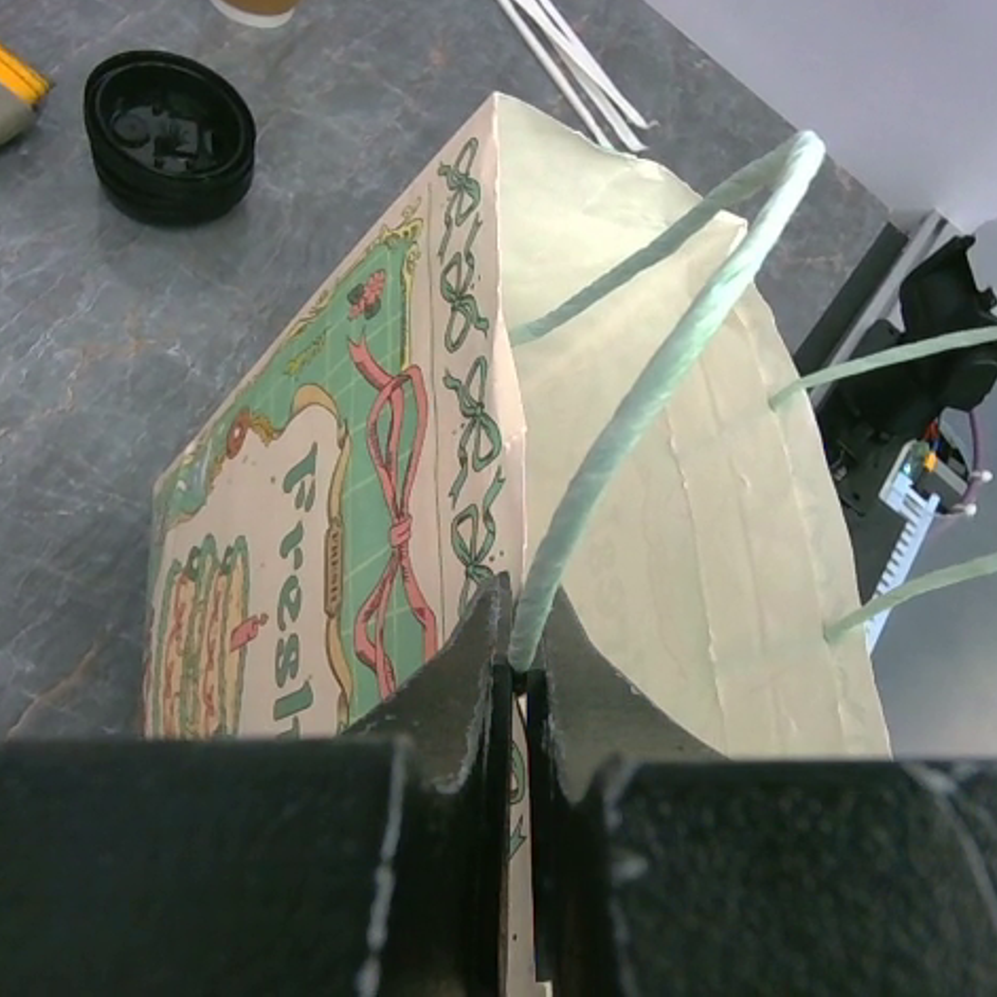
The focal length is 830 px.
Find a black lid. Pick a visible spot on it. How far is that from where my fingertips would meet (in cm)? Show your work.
Where the fingertips would meet: pixel (521, 595), depth ≈ 14.9 cm
Black lid: pixel (168, 123), depth ≈ 47.6 cm
Forward = object depth - fingertip depth = 47.6 - 14.9 = 32.7 cm
Right of the fingertips ≈ -20.8 cm
Down from the fingertips ≈ -23.2 cm
Straight-line distance = √(forward² + right² + down²) = √(32.7² + (-20.8)² + (-23.2)²) = 45.2 cm
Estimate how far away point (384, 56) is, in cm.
63.1
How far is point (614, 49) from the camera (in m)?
0.748
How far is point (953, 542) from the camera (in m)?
0.618
